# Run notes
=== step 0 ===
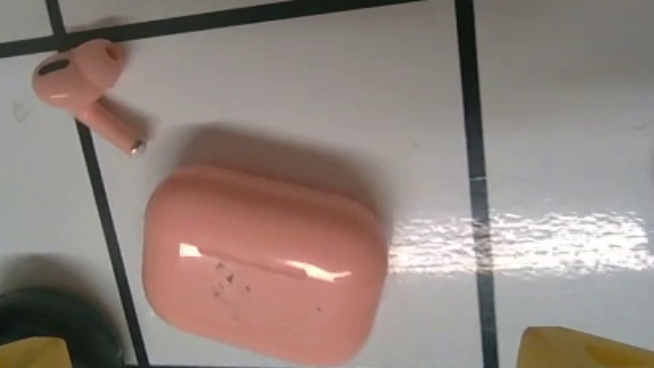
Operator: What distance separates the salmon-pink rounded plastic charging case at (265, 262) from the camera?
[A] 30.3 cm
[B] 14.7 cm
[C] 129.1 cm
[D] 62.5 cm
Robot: B
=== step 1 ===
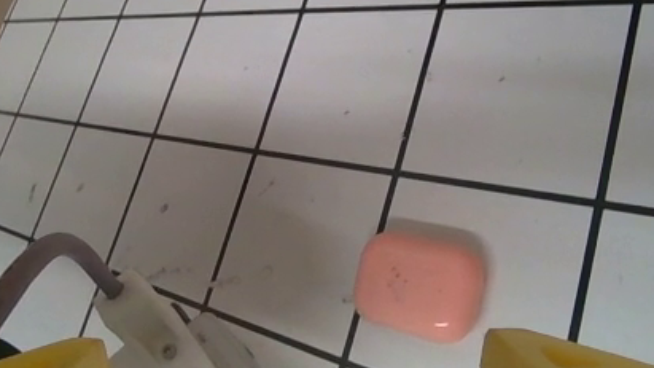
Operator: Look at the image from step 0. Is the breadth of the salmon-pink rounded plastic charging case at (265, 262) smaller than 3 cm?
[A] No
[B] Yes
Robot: A
